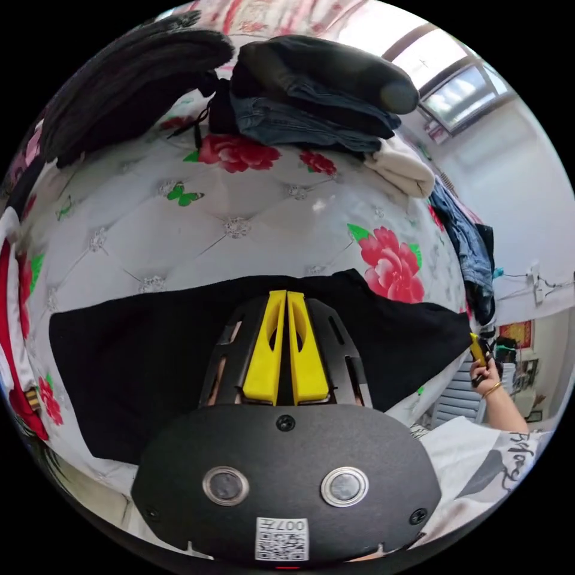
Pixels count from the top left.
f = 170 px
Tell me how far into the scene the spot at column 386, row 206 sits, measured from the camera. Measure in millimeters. roughly 284mm
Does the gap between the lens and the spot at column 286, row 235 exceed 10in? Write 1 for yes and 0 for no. 0
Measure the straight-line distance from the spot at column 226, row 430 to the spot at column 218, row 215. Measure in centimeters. roughly 18.3cm
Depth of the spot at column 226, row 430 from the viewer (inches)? roughly 1.7in
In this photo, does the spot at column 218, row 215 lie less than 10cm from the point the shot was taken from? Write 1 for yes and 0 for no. 0
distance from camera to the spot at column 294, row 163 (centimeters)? roughly 22.1cm
